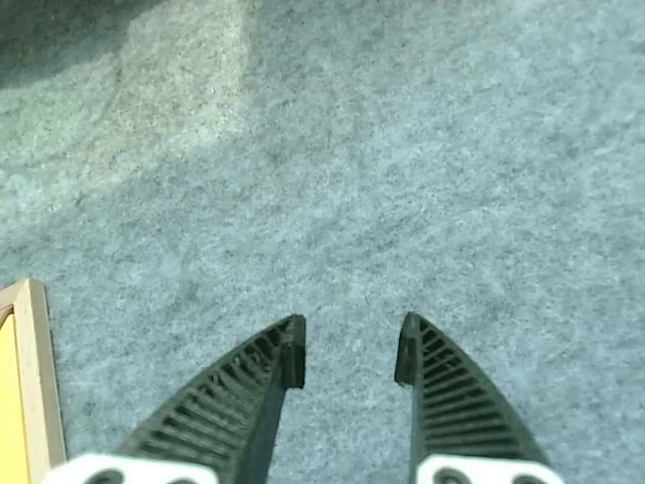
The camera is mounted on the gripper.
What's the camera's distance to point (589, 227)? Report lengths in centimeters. 16.4 cm
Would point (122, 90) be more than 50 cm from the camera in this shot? Nope
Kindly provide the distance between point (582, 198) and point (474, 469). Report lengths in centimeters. 12.9 cm
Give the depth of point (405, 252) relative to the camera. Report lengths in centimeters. 17.7 cm
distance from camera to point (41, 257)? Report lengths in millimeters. 220 mm
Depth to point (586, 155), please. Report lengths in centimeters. 17.4 cm
